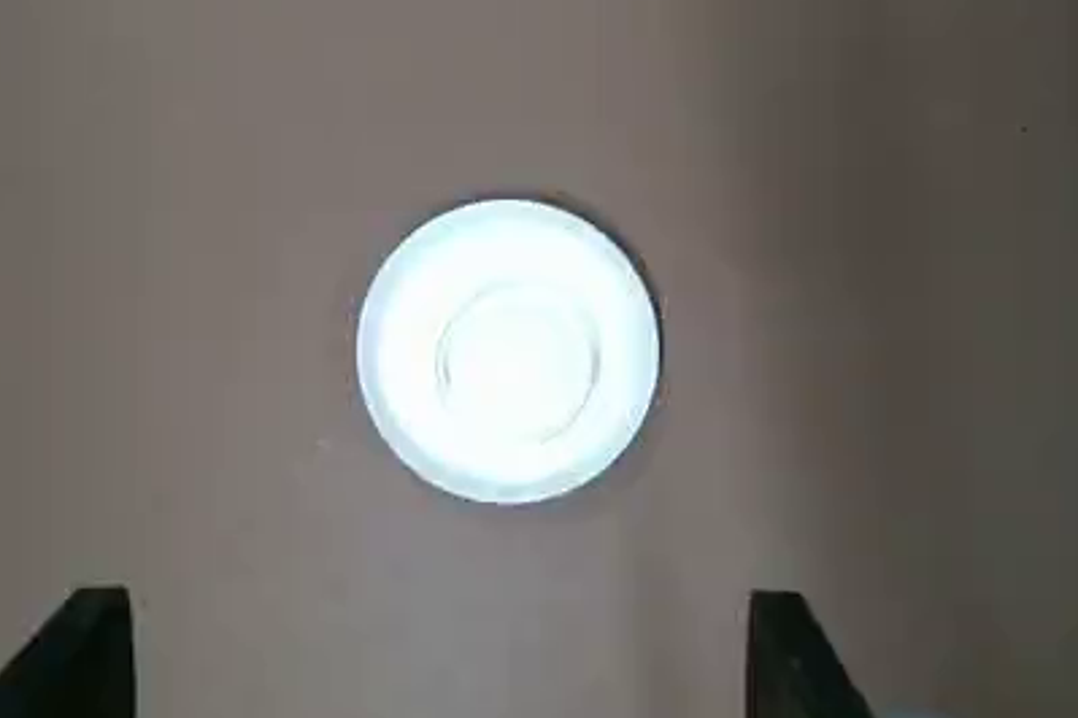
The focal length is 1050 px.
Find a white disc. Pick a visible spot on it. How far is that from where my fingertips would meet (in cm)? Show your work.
Where the fingertips would meet: pixel (446, 608), depth ≈ 15.6 cm
White disc: pixel (506, 322), depth ≈ 65.7 cm
Forward = object depth - fingertip depth = 65.7 - 15.6 = 50.1 cm
Right of the fingertips ≈ 1.1 cm
Down from the fingertips ≈ -1.7 cm
Straight-line distance = √(forward² + right² + down²) = √(50.1² + 1.1² + (-1.7)²) = 50.1 cm
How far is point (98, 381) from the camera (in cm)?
68.7
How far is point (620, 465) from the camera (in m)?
0.648
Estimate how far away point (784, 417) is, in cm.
63.8
